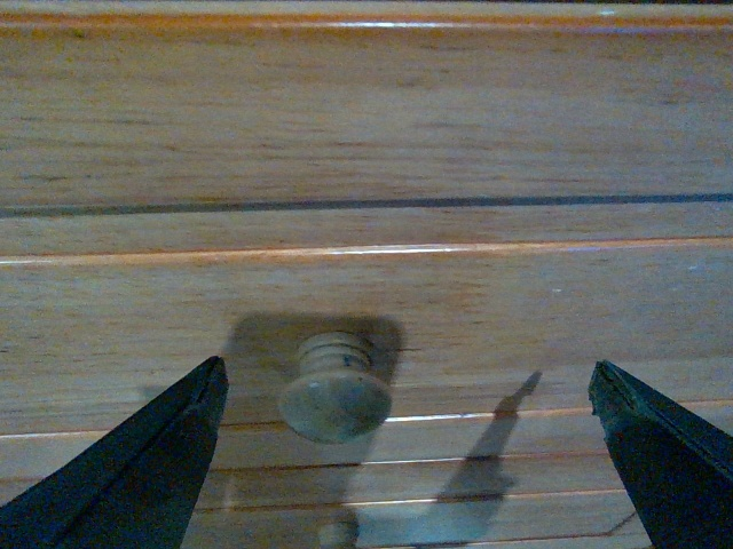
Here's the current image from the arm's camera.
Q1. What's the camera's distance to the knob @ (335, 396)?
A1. approximately 9.6 cm

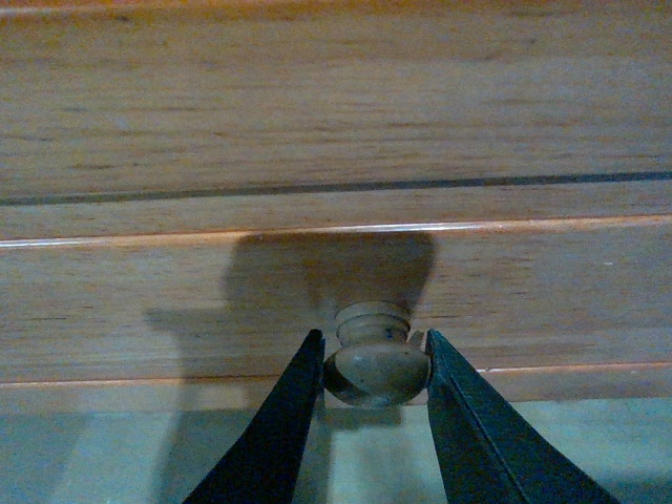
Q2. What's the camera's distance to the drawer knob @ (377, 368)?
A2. approximately 8.7 cm

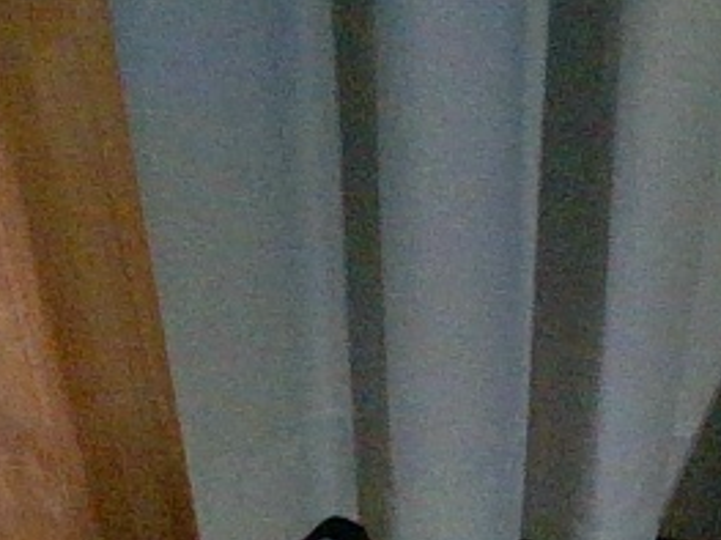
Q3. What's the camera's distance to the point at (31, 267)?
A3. approximately 30.0 cm

